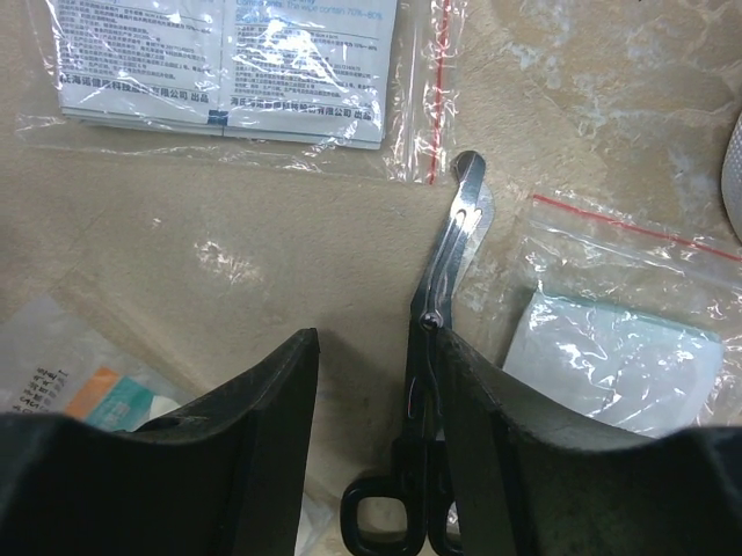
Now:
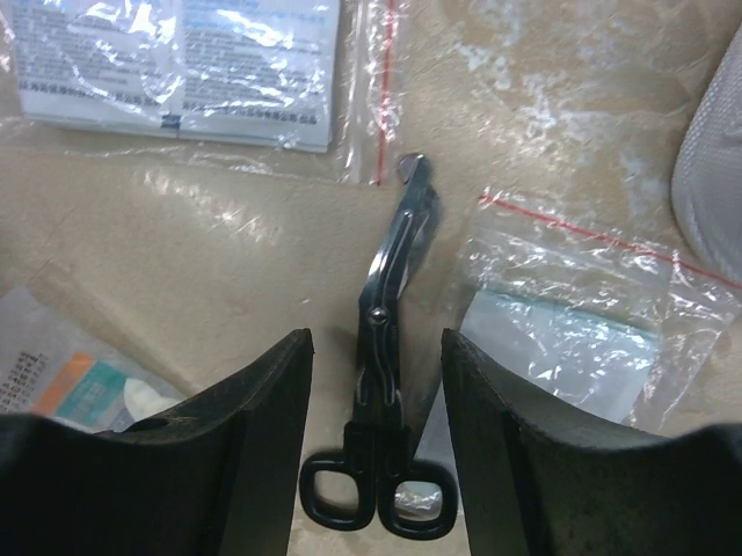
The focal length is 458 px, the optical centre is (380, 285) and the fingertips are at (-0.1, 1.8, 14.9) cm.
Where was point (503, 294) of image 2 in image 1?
[562, 296]
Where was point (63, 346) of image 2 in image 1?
[86, 361]
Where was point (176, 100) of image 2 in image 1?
[225, 95]
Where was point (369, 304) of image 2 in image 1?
[421, 308]
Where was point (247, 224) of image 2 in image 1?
[291, 226]
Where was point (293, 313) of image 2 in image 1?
[337, 320]
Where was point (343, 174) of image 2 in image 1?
[395, 172]
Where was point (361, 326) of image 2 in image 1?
[411, 332]
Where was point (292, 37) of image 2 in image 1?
[349, 32]
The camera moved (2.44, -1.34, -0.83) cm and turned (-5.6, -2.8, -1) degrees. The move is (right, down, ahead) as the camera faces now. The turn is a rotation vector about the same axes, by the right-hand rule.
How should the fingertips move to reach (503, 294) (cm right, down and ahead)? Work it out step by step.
Match in image 1: (562, 296)
Lens distortion: small
Without the rotation = (562, 296) rotated by (5.6, 2.8, 1) degrees = (589, 254)
Disparity in x = 589 − 503 = 86 px
Pixels from centre = 589 − 380 = 209 px
Depth = (focal length × move right − pixels from centre × move ahead) ÷ disparity = (458 × 2.44 − 209 × (-0.83)) ÷ 86 = (1117.52 − (-173.47)) ÷ 86 = 1290.99 ÷ 86 = 15.0 cm
Right of the camera = (x − centre x) × depth ÷ focal length = (503 − 380) × 15.0 ÷ 458 = 4.0 cm
Down from the camera = (y − centre y) × depth ÷ focal length = (294 − 285) × 15.0 ÷ 458 = 0.3 cm
Offset = (right, down, depth) − fingertips = (4.0, 0.3, 15.0) − (-0.1, 1.8, 14.9) = (4.1, -1.5, 0.1) cm
Between the fingers? maybe
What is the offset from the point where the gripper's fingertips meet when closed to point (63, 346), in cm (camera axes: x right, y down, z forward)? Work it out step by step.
Match in image 1: (86, 361)
Lens distortion: small
Without the rotation = (86, 361) rotated by (5.6, 2.8, 1) degrees = (119, 309)
Disparity in x = 119 − 63 = 56 px
Pixels from centre = 119 − 380 = -261 px
Depth = (focal length × move right − pixels from centre × move ahead) ÷ disparity = (458 × 2.44 − (-261) × (-0.83)) ÷ 56 = (1117.52 − 216.63) ÷ 56 = 900.89 ÷ 56 = 16.1 cm
Right of the camera ≈ -11.3 cm
Down from the camera ≈ 2.2 cm
Offset = (right, down, depth) − fingertips = (-11.3, 2.2, 16.1) − (-0.1, 1.8, 14.9) = (-11.2, 0.4, 1.2) cm
Between the fingers? no
